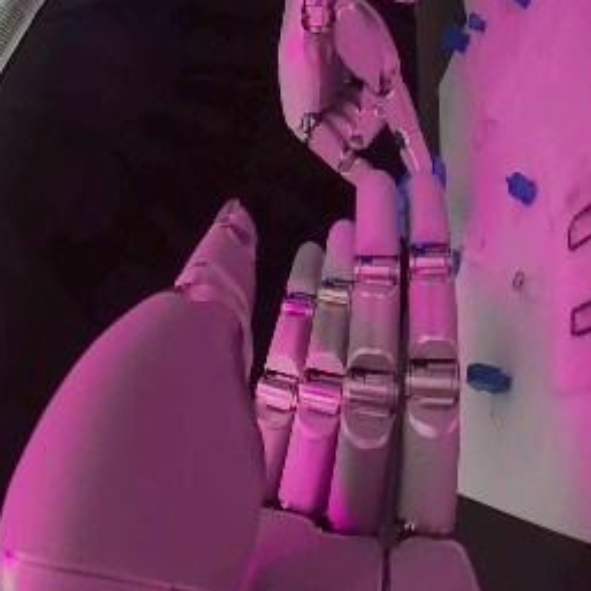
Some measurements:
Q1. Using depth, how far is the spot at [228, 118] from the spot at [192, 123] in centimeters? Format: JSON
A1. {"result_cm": 9.8}

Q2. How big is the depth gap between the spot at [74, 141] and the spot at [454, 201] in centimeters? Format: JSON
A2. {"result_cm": 43.1}

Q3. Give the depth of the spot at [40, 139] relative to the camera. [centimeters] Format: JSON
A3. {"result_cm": 75.7}

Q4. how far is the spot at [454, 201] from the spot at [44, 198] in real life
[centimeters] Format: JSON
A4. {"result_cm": 100.0}

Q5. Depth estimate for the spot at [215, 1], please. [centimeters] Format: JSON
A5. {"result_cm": 84.4}

